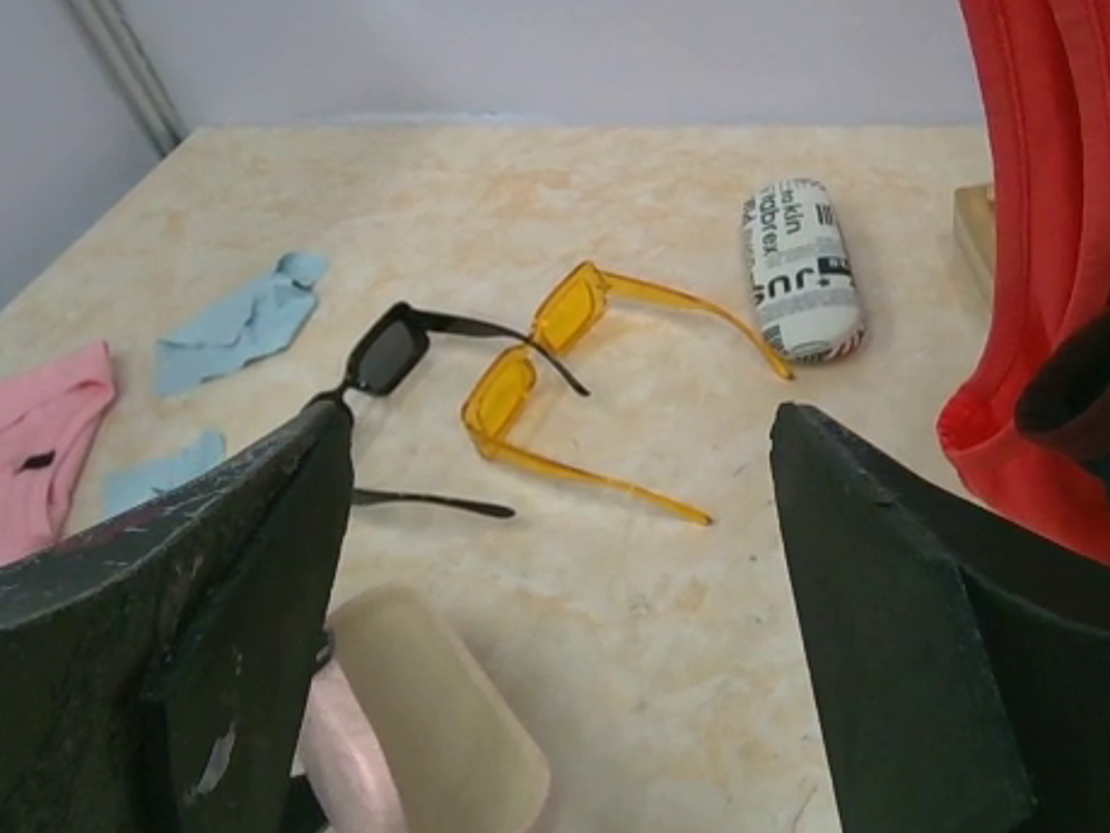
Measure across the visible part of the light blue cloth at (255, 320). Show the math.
True span ~ 15.1 cm
Endpoints: (154, 389), (324, 274)
Span in the image = sqrt((324 - 154)**2 + (389 - 274)**2) = 205 px
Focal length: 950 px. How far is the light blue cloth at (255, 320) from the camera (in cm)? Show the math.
Depth = focal length * true span / span in the image = 950 * 15.1 / 205 = 70.0 cm
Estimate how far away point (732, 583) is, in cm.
47.2
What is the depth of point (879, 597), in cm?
9.8
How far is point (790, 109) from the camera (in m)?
0.763
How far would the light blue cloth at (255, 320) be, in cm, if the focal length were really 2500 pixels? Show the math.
Depth = focal length * true span / span in the image = 2500 * 15.1 / 205 = 184.1 cm
